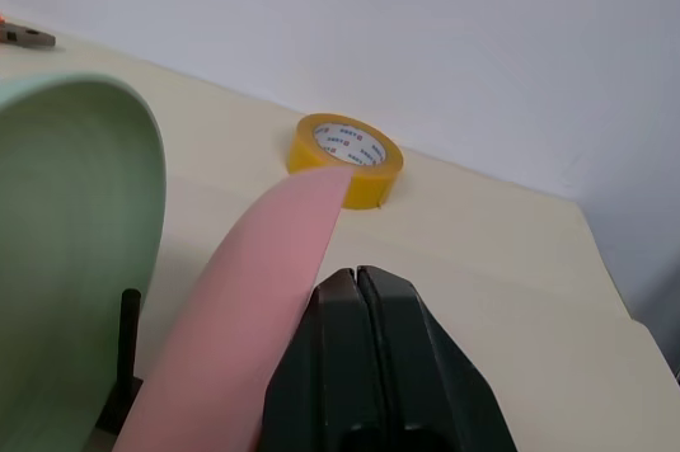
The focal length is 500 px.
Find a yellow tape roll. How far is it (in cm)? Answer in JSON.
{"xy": [328, 140], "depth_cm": 48.9}
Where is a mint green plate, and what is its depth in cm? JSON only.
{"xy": [34, 178], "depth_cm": 14.7}
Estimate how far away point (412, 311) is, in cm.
7.3
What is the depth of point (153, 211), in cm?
21.7
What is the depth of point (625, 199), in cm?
59.2
